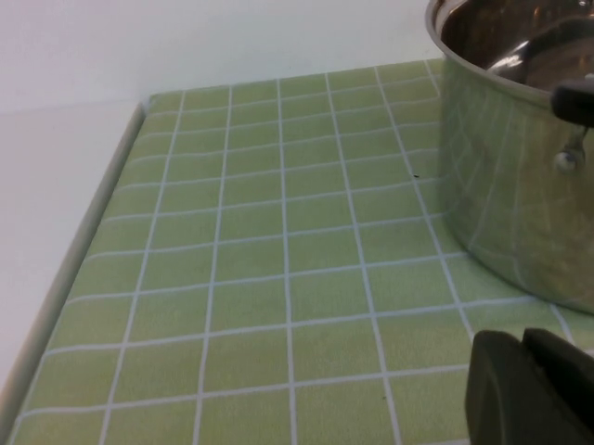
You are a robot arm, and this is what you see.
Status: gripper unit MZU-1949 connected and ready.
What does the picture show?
A metal pot stands on a green tiled surface with pale grid lines, with a dark gripper part at the lower right.
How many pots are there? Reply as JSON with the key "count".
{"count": 1}
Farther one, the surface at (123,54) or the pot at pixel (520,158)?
The surface at (123,54)
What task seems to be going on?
The gripper seems to be working near a metal pot, but the exact task isn't clear.
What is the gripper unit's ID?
The gripper unit's ID is MZU-1949.
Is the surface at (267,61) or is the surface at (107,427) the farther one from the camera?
The surface at (267,61)
